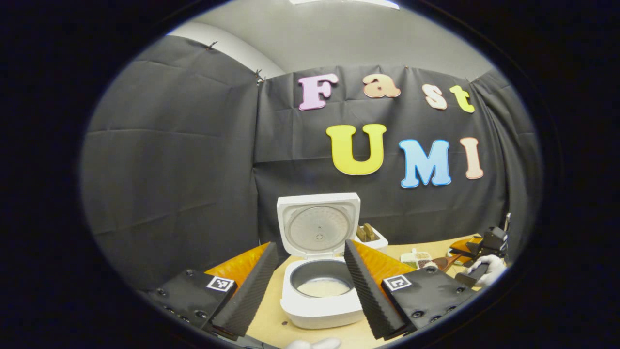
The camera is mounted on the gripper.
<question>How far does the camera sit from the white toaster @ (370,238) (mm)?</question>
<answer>It's about 603 millimeters away.</answer>
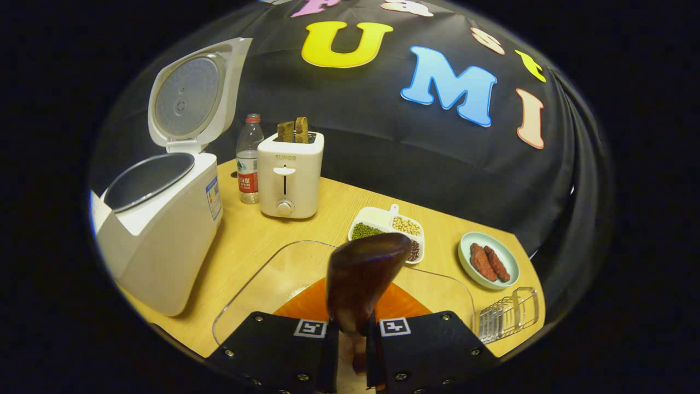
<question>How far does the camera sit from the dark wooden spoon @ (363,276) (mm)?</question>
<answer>It's about 58 millimeters away.</answer>
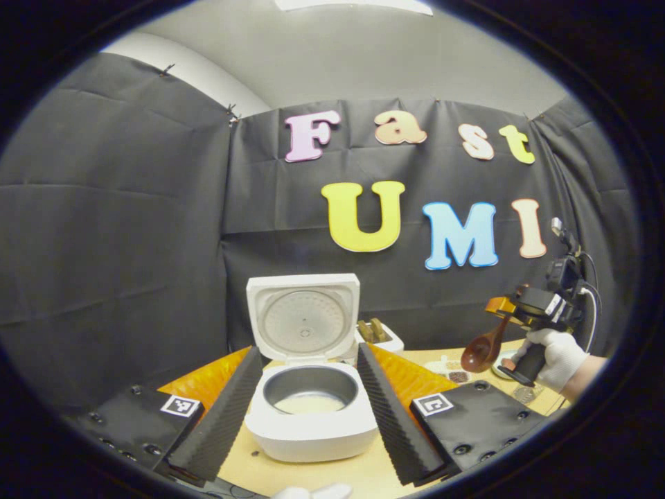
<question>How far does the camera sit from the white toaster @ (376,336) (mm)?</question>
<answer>It's about 662 millimeters away.</answer>
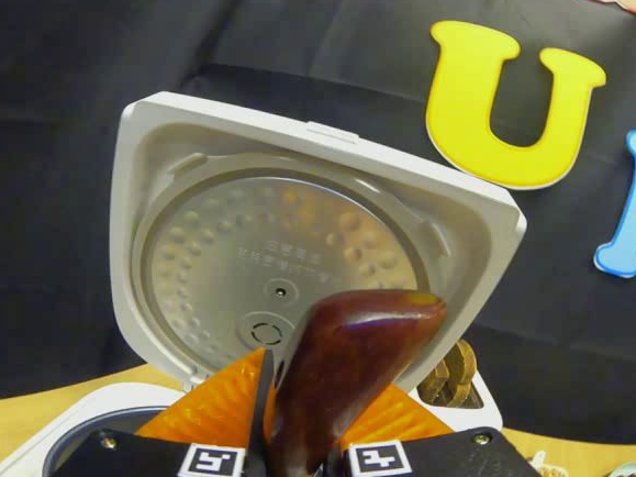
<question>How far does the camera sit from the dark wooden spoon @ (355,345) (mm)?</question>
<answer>It's about 72 millimeters away.</answer>
